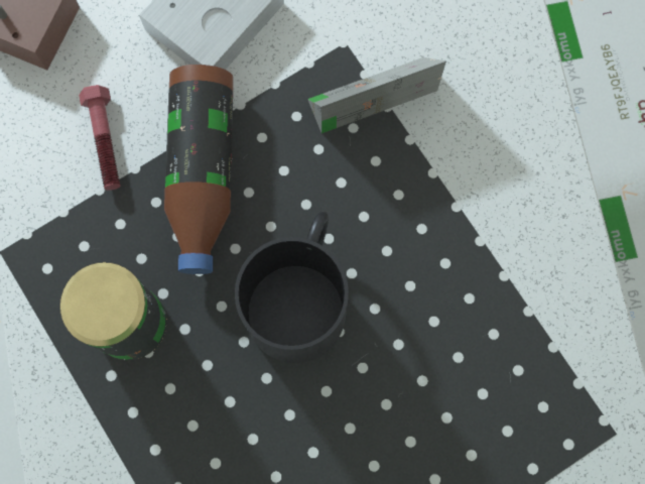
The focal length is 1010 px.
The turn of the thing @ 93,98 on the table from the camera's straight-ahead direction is 12°.
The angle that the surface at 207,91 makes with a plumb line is 72°.
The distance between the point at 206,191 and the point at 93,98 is 150 millimetres.
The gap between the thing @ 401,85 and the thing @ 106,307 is 215 millimetres.
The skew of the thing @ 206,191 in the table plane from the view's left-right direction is 90°.
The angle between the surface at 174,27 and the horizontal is 0°.
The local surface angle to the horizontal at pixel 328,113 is 90°.
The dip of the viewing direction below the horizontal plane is 78°.
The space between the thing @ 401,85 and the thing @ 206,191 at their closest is 71 millimetres.
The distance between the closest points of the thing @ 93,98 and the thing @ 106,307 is 92 millimetres.
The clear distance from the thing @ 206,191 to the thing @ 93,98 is 46 millimetres.
